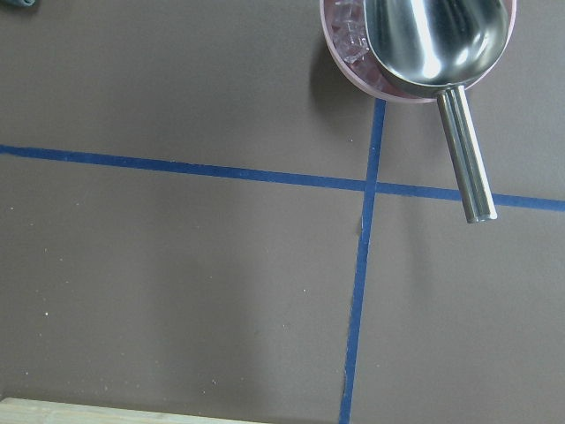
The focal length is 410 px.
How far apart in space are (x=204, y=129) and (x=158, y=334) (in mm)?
201

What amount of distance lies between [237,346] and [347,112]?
0.247m

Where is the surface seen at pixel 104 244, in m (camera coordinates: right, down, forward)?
(-0.171, 0.032, 0.389)

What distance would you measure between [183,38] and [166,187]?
0.140 m

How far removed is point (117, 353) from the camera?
0.394 meters

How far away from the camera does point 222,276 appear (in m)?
0.390

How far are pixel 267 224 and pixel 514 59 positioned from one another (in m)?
0.278

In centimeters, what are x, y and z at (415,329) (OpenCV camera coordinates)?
(12.6, 11.3, 39.1)

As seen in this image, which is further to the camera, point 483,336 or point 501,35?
point 483,336

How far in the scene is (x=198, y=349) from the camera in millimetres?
393

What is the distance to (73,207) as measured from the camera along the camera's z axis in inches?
15.27

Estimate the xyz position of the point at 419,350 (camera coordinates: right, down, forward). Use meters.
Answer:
(0.131, 0.134, 0.392)

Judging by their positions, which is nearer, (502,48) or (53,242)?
(502,48)

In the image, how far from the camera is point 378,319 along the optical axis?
391 mm

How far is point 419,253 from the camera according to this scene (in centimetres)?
38.9

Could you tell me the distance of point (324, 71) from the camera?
1.254ft

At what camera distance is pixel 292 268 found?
39.0 centimetres

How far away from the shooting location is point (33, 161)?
0.386m

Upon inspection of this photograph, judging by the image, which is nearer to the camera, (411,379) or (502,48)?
(502,48)

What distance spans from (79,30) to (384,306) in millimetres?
388

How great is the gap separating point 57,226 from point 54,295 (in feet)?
0.219
